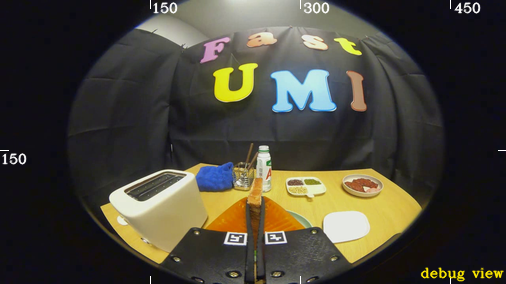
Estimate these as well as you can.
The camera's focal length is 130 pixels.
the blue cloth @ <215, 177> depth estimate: 531 millimetres
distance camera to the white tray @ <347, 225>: 230 millimetres
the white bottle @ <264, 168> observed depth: 498 millimetres
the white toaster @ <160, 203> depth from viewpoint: 157 millimetres
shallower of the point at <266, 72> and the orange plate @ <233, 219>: the orange plate @ <233, 219>
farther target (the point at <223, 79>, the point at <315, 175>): the point at <223, 79>
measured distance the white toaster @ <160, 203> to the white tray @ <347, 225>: 456 millimetres
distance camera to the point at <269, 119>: 740 millimetres
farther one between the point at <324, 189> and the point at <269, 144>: the point at <269, 144>
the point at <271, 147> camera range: 762 millimetres
